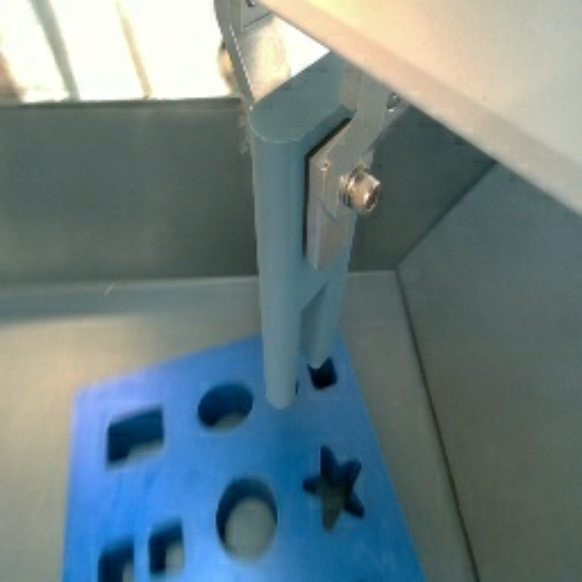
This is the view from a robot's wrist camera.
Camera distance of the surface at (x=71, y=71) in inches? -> ~13.4 inches
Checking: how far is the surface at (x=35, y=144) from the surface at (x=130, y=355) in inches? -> ~6.8 inches
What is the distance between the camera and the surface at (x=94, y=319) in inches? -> ~15.0 inches
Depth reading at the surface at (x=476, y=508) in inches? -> ~11.3 inches
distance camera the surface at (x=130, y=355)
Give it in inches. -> ~14.3 inches
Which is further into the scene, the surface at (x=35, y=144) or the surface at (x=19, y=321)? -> the surface at (x=19, y=321)
